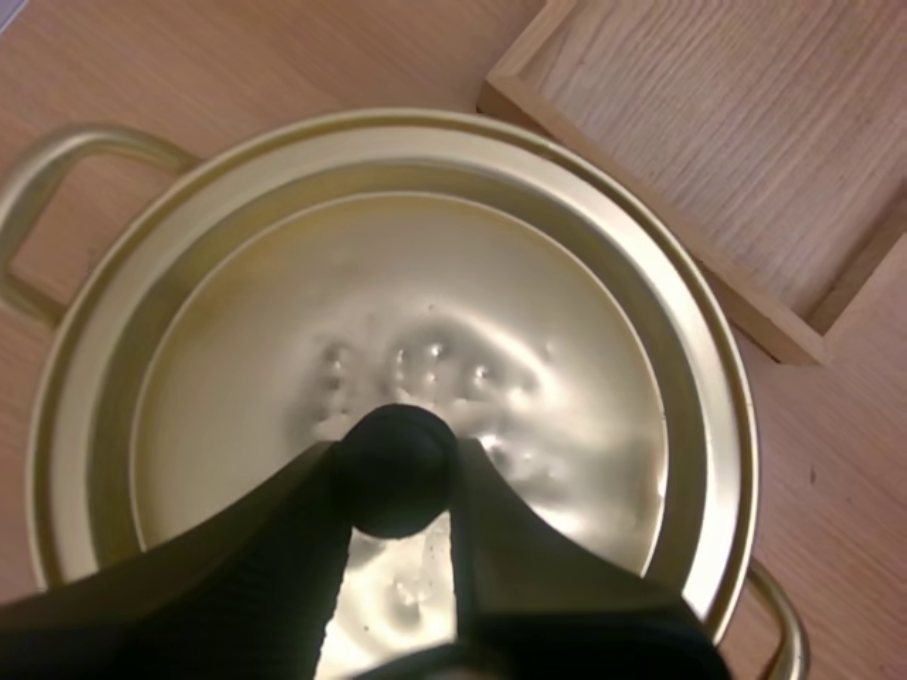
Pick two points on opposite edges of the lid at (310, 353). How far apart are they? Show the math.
Actual size ≈ 16.6 cm
Edge pixels: (60, 333), (747, 388)
Size in pixels = √((747 - 60)² + (388 - 333)²) = 689 px
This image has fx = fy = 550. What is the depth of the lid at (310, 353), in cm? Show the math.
Distance = focal length · actual size / size in pixels = 550 · 16.6 / 689 = 13.3 cm
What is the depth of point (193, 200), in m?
0.129
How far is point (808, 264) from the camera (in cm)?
21.5
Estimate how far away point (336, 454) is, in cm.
12.1
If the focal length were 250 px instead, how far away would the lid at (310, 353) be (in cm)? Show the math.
Distance = focal length · actual size / size in pixels = 250 · 16.6 / 689 = 6.0 cm
